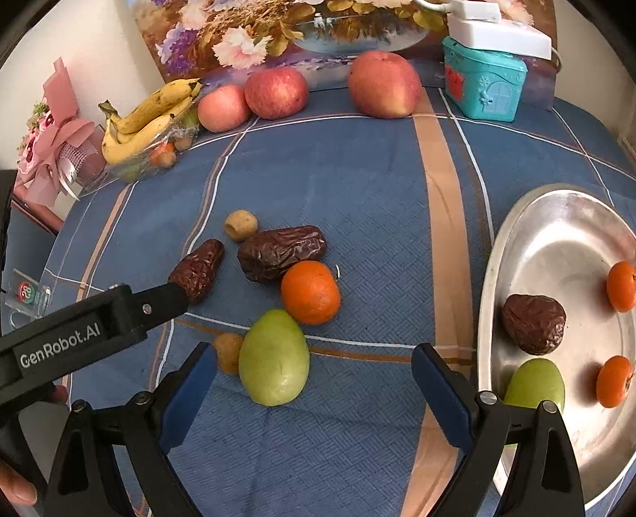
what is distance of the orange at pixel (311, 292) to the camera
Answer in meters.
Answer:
0.124
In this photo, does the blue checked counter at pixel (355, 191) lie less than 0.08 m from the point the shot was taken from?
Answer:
no
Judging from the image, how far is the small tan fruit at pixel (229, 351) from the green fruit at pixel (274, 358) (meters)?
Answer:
0.034
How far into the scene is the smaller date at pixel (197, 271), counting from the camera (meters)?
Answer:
0.161
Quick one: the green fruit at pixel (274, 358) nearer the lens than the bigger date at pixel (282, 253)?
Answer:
yes
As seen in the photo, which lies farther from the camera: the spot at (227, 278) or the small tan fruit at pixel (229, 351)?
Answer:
spot at (227, 278)
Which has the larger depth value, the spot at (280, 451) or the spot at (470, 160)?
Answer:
spot at (470, 160)
